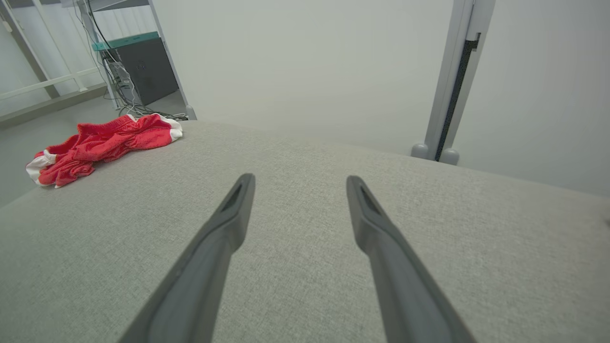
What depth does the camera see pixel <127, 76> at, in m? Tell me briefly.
Pixel <127, 76> lies at roughly 1.797 m from the camera.

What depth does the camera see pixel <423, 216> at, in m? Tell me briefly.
Pixel <423, 216> lies at roughly 0.245 m from the camera.

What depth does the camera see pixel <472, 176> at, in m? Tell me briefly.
Pixel <472, 176> lies at roughly 0.312 m from the camera.

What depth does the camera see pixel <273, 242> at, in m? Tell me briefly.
Pixel <273, 242> lies at roughly 0.233 m from the camera.

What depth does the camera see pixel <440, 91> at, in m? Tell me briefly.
Pixel <440, 91> lies at roughly 0.521 m from the camera.

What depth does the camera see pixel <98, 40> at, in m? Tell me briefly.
Pixel <98, 40> lies at roughly 1.651 m from the camera.

